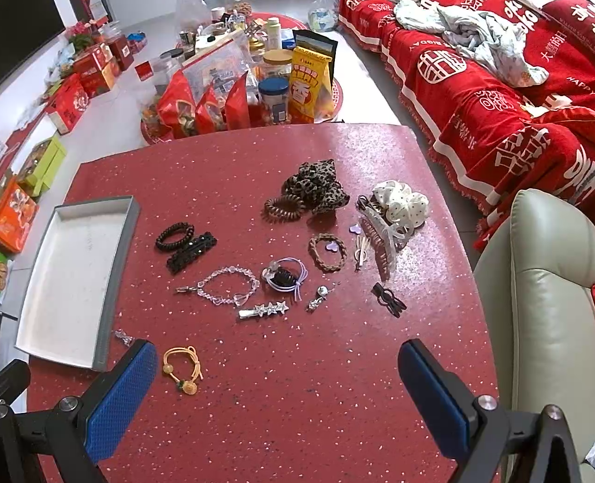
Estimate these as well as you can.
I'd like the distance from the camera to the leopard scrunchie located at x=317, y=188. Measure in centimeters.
approx. 43 cm
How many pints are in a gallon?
There are 8 pints in a gallon.
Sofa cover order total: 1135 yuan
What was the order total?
1135 yuan
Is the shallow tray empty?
Yes, it's empty.
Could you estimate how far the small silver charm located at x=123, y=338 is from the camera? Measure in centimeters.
approx. 33 cm
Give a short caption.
Hair accessories and bracelets spread out on a red table.
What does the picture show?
A robot's gripper reaches over a red speckled table with hair ties, clips, bracelets and an empty tray, with a sofa and packaged goods behind.
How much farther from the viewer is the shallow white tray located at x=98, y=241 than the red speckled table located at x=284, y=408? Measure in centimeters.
approx. 11 cm
